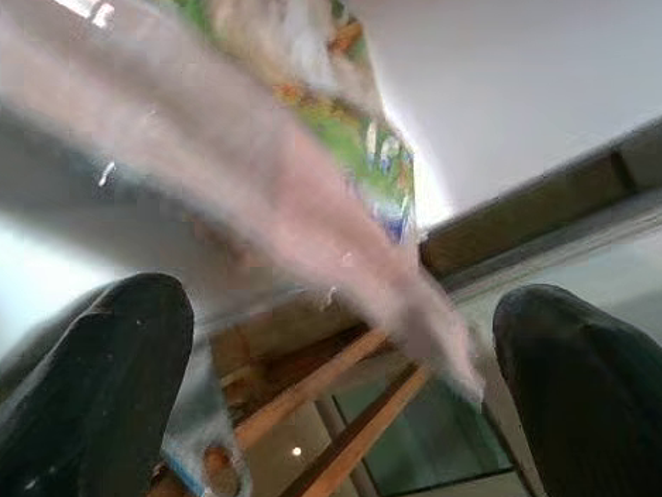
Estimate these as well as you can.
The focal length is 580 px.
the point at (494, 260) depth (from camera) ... 11.7 inches
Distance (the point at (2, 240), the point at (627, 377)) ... 3.5 inches
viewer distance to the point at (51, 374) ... 2.5 inches
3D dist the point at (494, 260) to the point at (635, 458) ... 9.3 inches
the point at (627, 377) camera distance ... 2.8 inches
